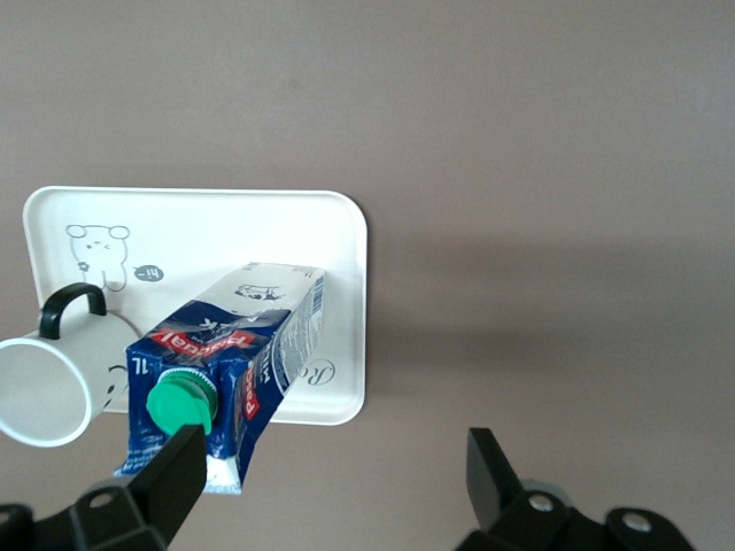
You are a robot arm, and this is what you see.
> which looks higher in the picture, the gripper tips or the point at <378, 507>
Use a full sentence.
In the picture, the gripper tips appear higher than the point at <378, 507>.
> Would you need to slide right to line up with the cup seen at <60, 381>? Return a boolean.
false
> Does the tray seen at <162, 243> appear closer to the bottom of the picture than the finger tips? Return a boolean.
False.
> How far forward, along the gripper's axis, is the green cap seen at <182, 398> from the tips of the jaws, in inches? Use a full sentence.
Projected onto the approach axis, the distance from the fingertips to the green cap seen at <182, 398> comes to 1.7 in.
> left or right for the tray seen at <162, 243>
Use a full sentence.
With respect to the fingers, the tray seen at <162, 243> is located on the left.
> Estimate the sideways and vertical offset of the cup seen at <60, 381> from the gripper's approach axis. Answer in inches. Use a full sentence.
To line the gripper up with the cup seen at <60, 381> in its own frame, it should move 10.9 in left and 2.6 in down.
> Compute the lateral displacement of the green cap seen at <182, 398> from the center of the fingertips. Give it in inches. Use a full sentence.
Taken left-right from the claw, the green cap seen at <182, 398> is located 3.0 in left.
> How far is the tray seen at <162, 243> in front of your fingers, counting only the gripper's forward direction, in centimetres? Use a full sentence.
Moving straight along its axis, the tool tip reaches the level of the tray seen at <162, 243> after 24.8 cm.
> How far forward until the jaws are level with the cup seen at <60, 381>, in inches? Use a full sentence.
Counting only the direction the gripper points, the cup seen at <60, 381> is ahead of the jaw tips by 9.6 in.
